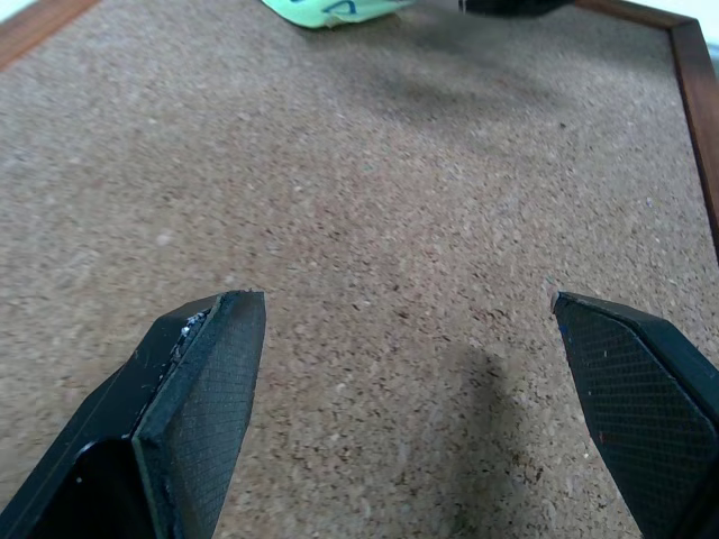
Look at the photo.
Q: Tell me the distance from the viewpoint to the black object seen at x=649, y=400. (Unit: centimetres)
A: 6.7
